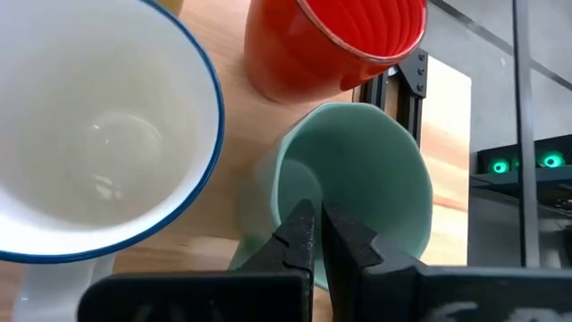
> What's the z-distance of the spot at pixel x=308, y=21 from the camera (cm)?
13cm
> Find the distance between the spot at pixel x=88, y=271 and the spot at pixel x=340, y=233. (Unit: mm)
200mm
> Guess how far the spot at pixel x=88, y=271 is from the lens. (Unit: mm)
195mm
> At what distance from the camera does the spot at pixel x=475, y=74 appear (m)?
1.86m
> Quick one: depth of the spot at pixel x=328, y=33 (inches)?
5in
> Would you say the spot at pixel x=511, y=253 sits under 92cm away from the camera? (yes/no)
no
